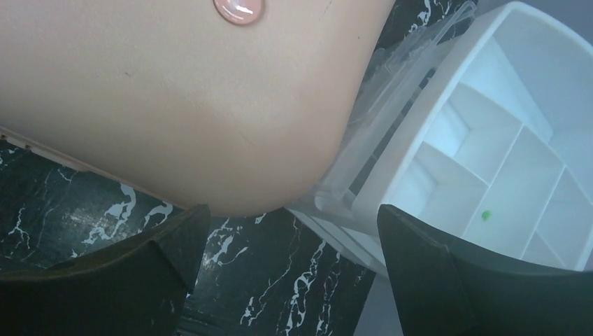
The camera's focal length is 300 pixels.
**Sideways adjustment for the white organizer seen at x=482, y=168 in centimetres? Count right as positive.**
14.8

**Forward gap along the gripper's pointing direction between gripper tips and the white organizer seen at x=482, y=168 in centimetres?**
6.9

